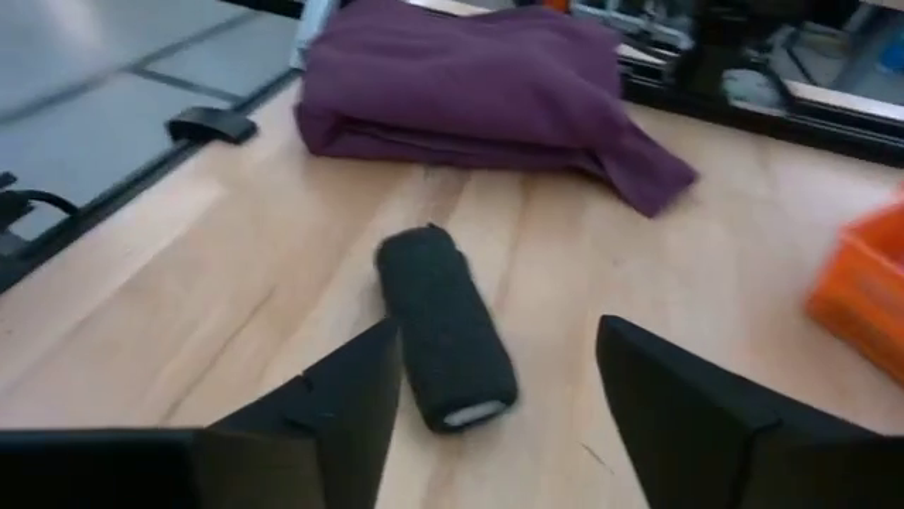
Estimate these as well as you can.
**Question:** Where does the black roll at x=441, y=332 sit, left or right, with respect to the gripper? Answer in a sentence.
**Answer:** To grasp the black roll at x=441, y=332, the jaws have to slide left.

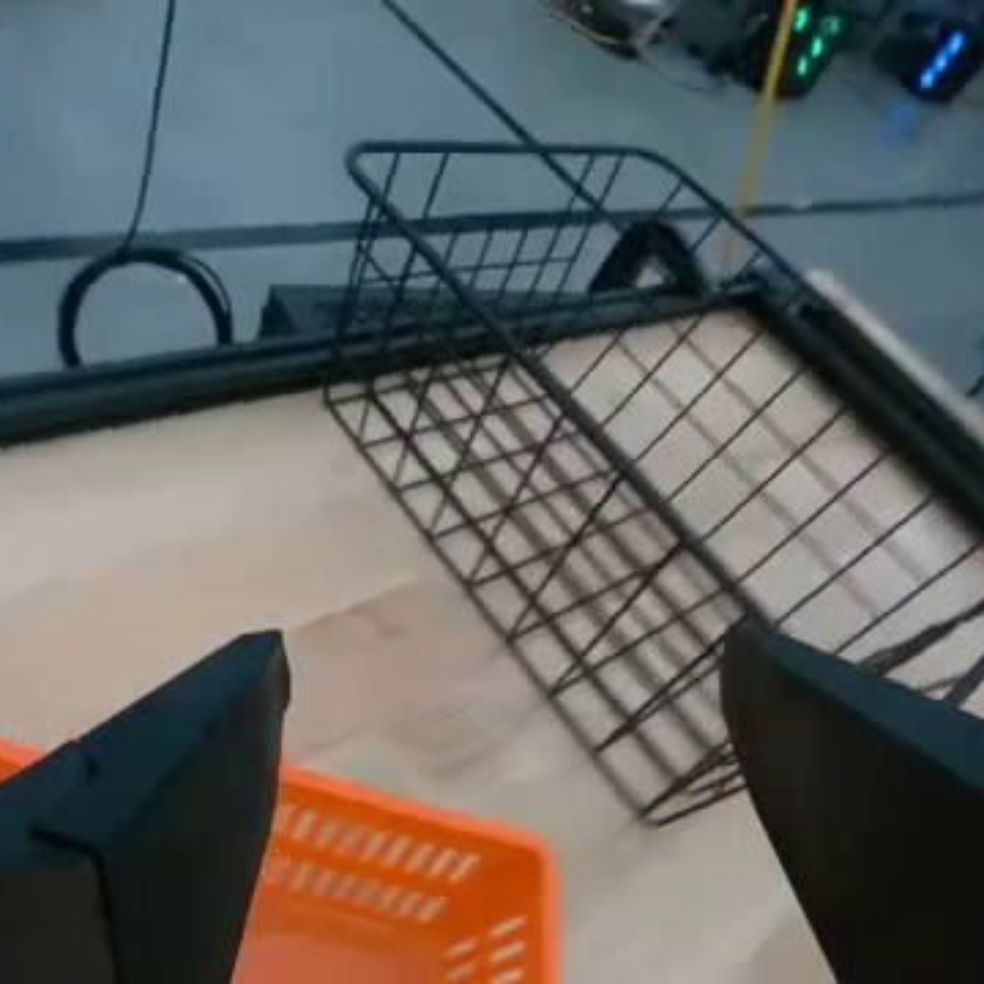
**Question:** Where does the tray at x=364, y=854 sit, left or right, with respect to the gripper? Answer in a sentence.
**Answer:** To grasp the tray at x=364, y=854, the jaws have to slide left.

